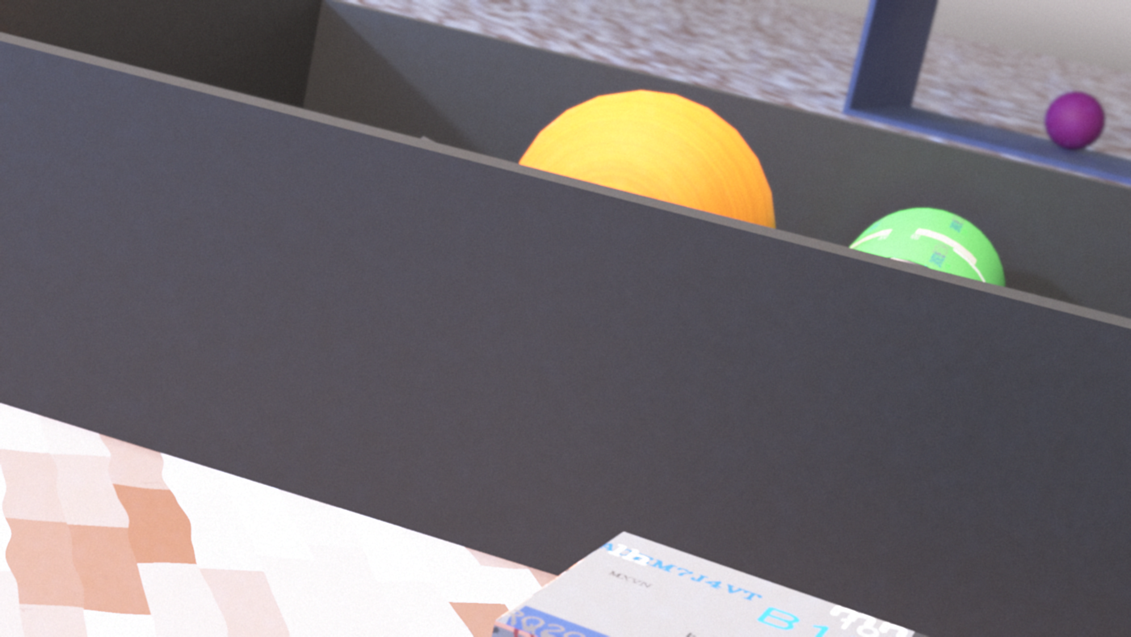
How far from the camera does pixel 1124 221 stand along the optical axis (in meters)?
0.578

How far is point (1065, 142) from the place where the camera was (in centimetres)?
166.3

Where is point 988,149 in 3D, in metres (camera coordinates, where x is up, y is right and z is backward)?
(0.150, 0.375, -1.550)

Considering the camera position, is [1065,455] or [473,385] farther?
[473,385]

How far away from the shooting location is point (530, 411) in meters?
0.337

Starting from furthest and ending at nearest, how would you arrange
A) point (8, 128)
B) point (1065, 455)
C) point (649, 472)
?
point (8, 128), point (649, 472), point (1065, 455)

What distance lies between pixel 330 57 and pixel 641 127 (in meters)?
0.208

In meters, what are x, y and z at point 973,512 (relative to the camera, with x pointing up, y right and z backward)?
(-0.035, 0.074, -0.317)

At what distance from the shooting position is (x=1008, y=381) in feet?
1.021

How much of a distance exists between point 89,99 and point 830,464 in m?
0.164

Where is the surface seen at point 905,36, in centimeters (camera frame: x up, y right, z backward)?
(27.6, 33.3, -171.2)

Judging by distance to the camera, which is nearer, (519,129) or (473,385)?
(473,385)

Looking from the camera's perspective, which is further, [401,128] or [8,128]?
[401,128]

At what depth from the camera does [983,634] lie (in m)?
0.320

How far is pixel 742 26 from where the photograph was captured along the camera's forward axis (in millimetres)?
2985

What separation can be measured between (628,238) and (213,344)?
0.090 meters

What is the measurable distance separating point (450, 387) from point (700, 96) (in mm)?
293

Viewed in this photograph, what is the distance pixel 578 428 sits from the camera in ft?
1.099

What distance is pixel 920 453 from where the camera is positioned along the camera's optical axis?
31.7 centimetres

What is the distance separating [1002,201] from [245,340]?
0.320m

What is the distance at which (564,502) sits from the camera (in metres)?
0.338

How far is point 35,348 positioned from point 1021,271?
0.348m

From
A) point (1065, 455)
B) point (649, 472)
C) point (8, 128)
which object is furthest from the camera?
point (8, 128)
